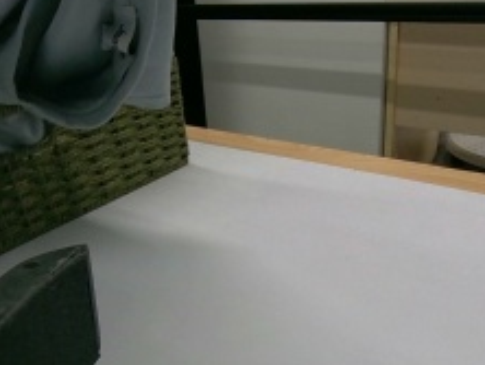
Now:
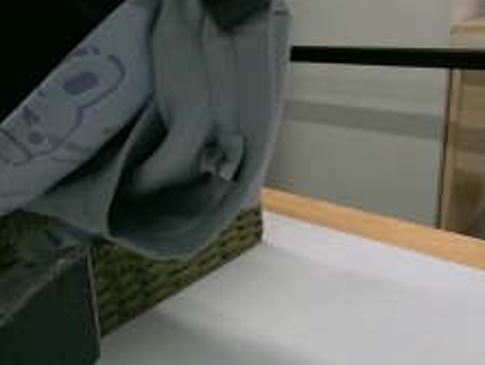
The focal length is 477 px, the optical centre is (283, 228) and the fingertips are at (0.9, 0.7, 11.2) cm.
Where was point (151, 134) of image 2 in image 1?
[50, 3]
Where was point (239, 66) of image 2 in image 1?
out of view
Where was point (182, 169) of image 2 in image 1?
[83, 41]
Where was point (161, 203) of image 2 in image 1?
[69, 84]
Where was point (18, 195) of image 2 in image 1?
out of view
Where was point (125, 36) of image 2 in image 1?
out of view
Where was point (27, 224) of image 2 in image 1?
out of view
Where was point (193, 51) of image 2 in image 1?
out of view
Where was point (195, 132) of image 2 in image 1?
out of view
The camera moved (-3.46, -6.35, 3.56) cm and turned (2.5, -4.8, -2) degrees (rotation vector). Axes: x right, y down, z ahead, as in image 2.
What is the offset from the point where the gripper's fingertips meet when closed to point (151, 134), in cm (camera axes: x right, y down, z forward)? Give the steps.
Match in image 1: (50, 3)
Lens distortion: small
Without the rotation = (50, 3) rotated by (-2.5, 4.8, 2) degrees = (109, 28)
Parallax in y = 28 - 134 = -106 px
Pixels from centre = 28 - 228 = -200 px
Depth = (focal length * move down - pixels from centre * move ahead) / parallax = (477 * (-6.35) - (-200) * 3.56) / (-106) = (-3028.95 - (-712)) / (-106) = -2316.95 / (-106) = 21.9 cm
Right of the camera = (x - centre x) * depth / focal length = (151 - 283) * 21.9 / 477 = -6.1 cm
Down from the camera = (y - centre y) * depth / focal length = (134 - 228) * 21.9 / 477 = -4.3 cm
Offset = (right, down, depth) - fingertips = (-6.1, -4.3, 21.9) - (0.9, 0.7, 11.2) = (-7.0, -5.0, 10.7) cm
Between the fingers? no
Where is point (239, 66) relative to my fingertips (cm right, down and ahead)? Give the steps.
Match in image 1: out of view, so can't triangulate
Depth ≈ 19.4 cm
Right of the camera = (x - centre x) * depth / focal length = (239 - 283) * 19.4 / 477 = -1.8 cm
Down from the camera = (y - centre y) * depth / focal length = (66 - 228) * 19.4 / 477 = -6.6 cm
Offset = (right, down, depth) - fingertips = (-1.8, -6.6, 19.4) - (0.9, 0.7, 11.2) = (-2.7, -7.3, 8.2) cm
Between the fingers? no
